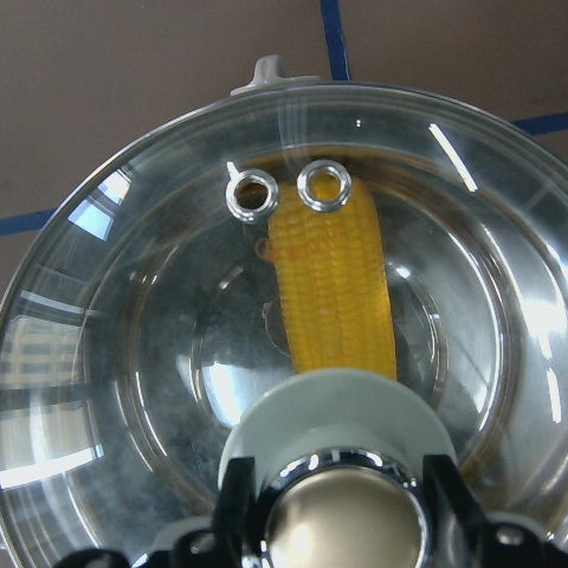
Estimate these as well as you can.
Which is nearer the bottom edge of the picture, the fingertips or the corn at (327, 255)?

The fingertips are closer to the bottom edge than the corn at (327, 255).

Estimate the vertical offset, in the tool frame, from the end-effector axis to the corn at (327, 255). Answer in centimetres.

The up/down move of the end effector in its own frame that lines it up with the corn at (327, 255) is 6.4 centimetres up.

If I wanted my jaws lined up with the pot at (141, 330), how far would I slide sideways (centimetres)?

8.0 centimetres left to line up with the pot at (141, 330).

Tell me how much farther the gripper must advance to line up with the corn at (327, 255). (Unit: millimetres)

The corn at (327, 255): 73 millimetres.

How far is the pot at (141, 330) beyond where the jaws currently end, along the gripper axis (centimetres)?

About 8.1 centimetres, forward only.

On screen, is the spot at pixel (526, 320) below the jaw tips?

No.

